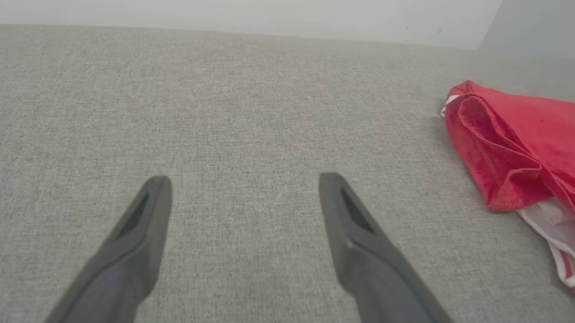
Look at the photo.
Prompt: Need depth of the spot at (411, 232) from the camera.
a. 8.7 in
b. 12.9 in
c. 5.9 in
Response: a

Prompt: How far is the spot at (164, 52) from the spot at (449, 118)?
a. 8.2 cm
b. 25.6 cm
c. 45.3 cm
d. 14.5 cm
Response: b

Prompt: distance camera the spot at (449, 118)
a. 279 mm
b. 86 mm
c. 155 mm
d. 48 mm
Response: a

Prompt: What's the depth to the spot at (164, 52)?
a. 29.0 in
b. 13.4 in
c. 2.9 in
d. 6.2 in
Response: b

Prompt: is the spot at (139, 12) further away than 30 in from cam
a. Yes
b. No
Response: b

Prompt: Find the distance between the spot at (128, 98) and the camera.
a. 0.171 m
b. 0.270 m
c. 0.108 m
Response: b

